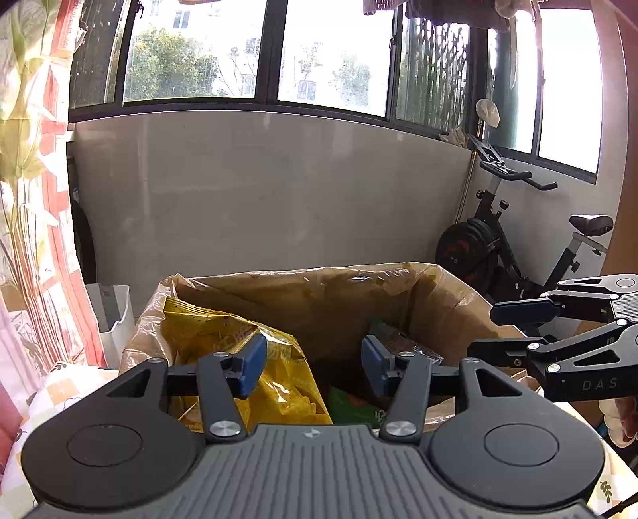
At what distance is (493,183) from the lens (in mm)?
1330

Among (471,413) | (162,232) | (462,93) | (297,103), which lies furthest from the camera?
(462,93)

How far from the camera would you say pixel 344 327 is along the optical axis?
325 millimetres

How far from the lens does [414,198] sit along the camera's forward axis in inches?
65.62

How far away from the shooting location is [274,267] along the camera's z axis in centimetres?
151.1

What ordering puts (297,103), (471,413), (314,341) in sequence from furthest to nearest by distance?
(297,103) > (314,341) > (471,413)

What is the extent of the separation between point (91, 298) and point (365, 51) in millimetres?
1797

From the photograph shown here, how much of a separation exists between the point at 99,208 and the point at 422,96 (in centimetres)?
191.7

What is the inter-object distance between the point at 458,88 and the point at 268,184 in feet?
5.100

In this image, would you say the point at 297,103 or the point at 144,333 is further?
the point at 297,103

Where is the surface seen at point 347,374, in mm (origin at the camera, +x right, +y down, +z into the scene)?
(42, 123, 337)

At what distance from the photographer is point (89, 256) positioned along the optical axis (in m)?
0.997

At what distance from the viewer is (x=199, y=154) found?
114.8cm

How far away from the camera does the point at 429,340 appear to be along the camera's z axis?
31.2 centimetres

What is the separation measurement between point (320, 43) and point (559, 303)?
1621mm

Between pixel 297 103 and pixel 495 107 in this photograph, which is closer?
pixel 297 103

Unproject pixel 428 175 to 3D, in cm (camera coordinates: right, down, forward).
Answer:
(70.7, -57.6, 163.7)

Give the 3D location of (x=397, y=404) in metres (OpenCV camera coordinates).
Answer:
(0.023, 0.035, 0.071)

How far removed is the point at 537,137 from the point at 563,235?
66.5cm

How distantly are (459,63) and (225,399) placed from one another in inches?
93.84

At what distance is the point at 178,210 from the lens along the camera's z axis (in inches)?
47.62

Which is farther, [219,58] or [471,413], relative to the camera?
[219,58]

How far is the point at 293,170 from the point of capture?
52.95 inches
